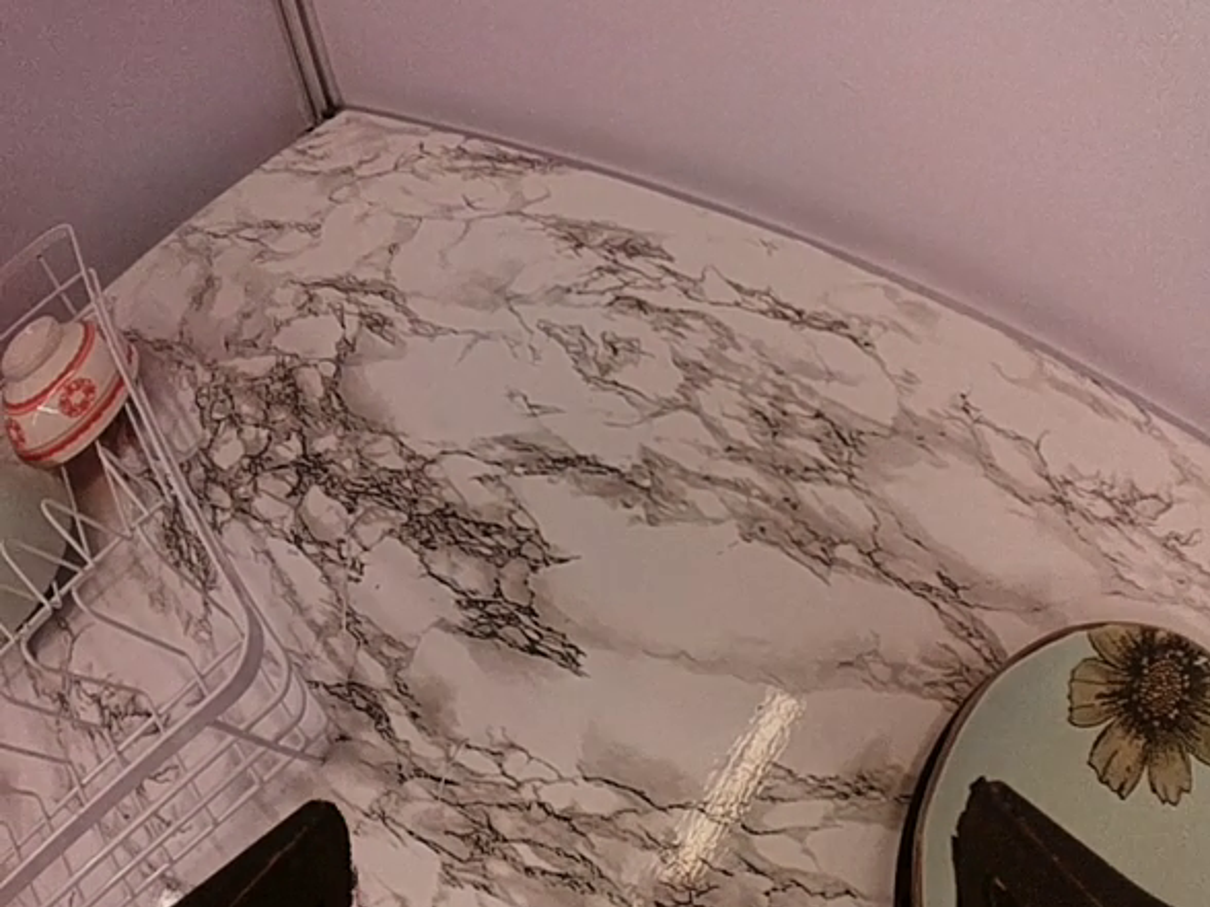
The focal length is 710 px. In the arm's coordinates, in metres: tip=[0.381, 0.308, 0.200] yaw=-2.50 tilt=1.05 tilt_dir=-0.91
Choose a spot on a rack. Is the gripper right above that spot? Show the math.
Rack: pixel (212, 714)
Where the gripper would land: (657, 890)
Error right in the picture ≈ -0.134 m
Error up in the picture ≈ 0.036 m
Picture right, in the arm's axes = (cos(yaw), sin(yaw)) = (cos(-2.50), sin(-2.50)) = (-0.801, -0.598)
Picture up, in the arm's axes = (-sin(yaw), cos(yaw)) = (0.598, -0.801)
Move = error right × picture right + error up × picture up = -0.134 × (-0.801, -0.598) + 0.036 × (0.598, -0.801) = (0.129, 0.051) m
Goal = tip + move = (0.381, 0.308) + (0.129, 0.051) = (0.510, 0.359) m
Distance to move = √(0.129² + 0.051²) = 0.139 m
Lined up (within 0.02 m)? 0.139 ≥ 0.02, so no
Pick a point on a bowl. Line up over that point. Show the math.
Bowl: pixel (66, 391)
Where the gripper would land: (657, 890)
Error right in the picture ≈ -0.352 m
Error up in the picture ≈ 0.227 m
Picture right, in the arm's axes = (cos(yaw), sin(yaw)) = (cos(-2.50), sin(-2.50)) = (-0.801, -0.598)
Picture up, in the arm's axes = (-sin(yaw), cos(yaw)) = (0.598, -0.801)
Move = error right × picture right + error up × picture up = -0.352 × (-0.801, -0.598) + 0.227 × (0.598, -0.801) = (0.418, 0.029) m
Goal = tip + move = (0.381, 0.308) + (0.418, 0.029) = (0.799, 0.337) m
Distance to move = √(0.418² + 0.029²) = 0.419 m
Lined up before moving (within 0.02 m)? 0.419 ≥ 0.02, so no
